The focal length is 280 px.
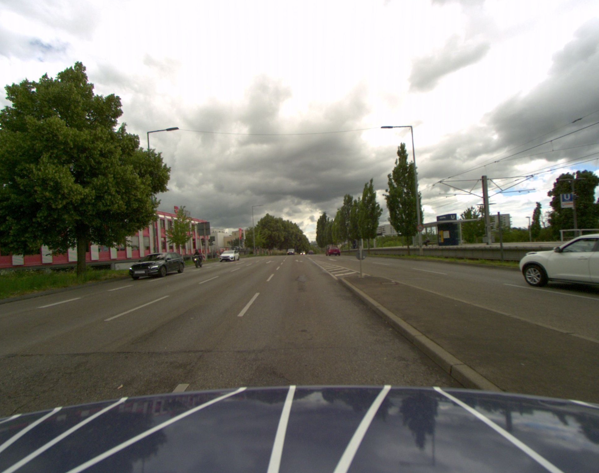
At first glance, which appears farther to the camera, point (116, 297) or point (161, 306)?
point (116, 297)

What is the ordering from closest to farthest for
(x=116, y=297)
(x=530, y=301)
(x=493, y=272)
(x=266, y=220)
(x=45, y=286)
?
(x=530, y=301) < (x=116, y=297) < (x=45, y=286) < (x=493, y=272) < (x=266, y=220)

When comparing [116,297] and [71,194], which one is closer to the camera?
[116,297]

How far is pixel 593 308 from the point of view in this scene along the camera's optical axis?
6443 millimetres

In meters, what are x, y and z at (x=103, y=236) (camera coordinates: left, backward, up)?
(11.81, -16.67, -0.03)

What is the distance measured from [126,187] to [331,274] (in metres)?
11.9

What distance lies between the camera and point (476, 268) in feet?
50.1

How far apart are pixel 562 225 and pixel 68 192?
185 ft

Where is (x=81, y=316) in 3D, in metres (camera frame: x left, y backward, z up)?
(5.66, -7.12, -2.09)

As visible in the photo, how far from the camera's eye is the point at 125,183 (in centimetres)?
1482

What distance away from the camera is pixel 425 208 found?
25793 mm

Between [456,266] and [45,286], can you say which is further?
[456,266]

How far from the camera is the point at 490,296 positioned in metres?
8.09

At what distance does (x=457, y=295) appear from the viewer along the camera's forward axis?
331 inches

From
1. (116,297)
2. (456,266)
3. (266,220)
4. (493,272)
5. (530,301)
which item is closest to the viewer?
(530,301)

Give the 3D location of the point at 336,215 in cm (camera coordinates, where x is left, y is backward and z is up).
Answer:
(-794, -6062, 453)

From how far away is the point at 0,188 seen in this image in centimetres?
1330

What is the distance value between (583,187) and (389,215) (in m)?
34.6

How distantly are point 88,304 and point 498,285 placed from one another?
1372 centimetres

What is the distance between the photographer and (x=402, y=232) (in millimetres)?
25874

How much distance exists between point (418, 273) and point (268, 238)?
205 feet

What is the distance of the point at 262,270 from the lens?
19.0 meters

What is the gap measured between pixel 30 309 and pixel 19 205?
6.77 m
